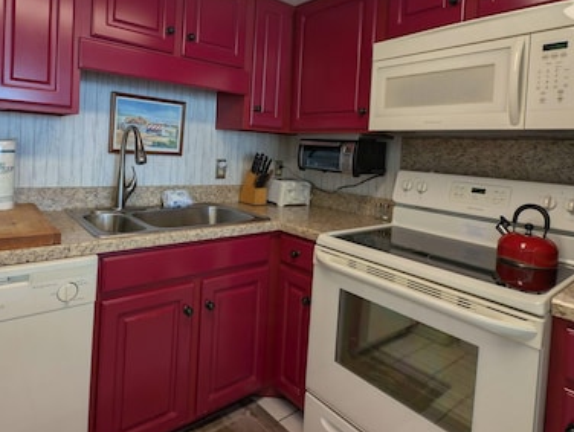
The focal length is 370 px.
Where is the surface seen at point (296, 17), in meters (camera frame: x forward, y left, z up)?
(2.09, -0.05, 1.20)

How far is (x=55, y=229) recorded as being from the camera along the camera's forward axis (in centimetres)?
123

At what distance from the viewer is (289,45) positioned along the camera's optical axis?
6.94ft

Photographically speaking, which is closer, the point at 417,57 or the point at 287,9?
the point at 417,57

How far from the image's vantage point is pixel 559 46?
1.20 metres

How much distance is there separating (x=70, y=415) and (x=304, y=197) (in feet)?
4.95

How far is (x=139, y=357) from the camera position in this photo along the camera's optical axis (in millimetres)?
1501

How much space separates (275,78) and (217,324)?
135 cm

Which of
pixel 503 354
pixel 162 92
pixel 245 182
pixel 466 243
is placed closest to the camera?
pixel 503 354

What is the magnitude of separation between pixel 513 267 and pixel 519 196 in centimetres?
45

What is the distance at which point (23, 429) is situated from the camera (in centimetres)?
125

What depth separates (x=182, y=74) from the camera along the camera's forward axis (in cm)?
171

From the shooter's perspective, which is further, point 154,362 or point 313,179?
point 313,179

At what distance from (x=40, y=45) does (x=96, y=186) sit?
2.46 feet

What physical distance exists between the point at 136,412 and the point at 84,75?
151cm

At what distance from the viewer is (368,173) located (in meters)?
2.02

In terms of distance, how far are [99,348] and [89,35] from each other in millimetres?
1232

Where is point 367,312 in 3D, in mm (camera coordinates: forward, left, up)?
(1519, -289, -341)

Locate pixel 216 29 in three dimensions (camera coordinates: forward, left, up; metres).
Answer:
(1.79, 0.38, 0.98)

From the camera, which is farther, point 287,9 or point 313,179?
point 313,179

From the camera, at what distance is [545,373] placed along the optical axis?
113 cm

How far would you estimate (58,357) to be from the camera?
1.27m

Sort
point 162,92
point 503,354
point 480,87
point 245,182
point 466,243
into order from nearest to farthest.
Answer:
point 503,354
point 480,87
point 466,243
point 162,92
point 245,182
